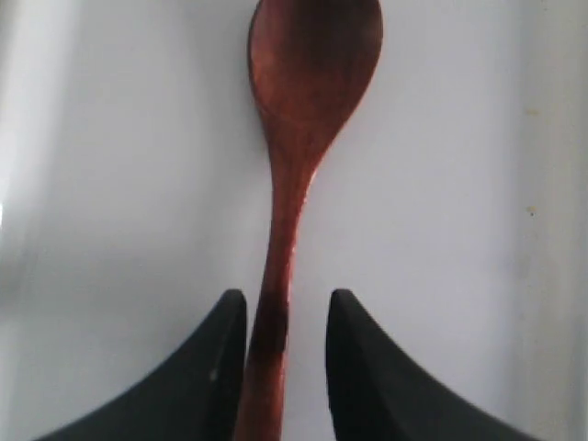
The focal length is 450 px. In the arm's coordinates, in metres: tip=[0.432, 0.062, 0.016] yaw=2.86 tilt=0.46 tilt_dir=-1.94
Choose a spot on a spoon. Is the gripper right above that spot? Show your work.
Spoon: at (303, 111)
Going straight down, the gripper lands at: (288, 319)
Error right in the picture ≈ 0.003 m
Error up in the picture ≈ 0.060 m
Picture right, in the arm's axes = (cos(yaw), sin(yaw)) = (cos(2.86), sin(2.86)) = (-0.961, 0.278)
Picture up, in the arm's axes = (-sin(yaw), cos(yaw)) = (-0.278, -0.961)
Move = error right × picture right + error up × picture up = 0.003 × (-0.961, 0.278) + 0.060 × (-0.278, -0.961) = (-0.020, -0.057) m
Target = tip + move = (0.432, 0.062) + (-0.020, -0.057) = (0.412, 0.005) m
Distance to move = √((-0.020)² + (-0.057)²) = 0.060 m
Lined up (within 0.02 m)? 0.060 ≥ 0.02, so no
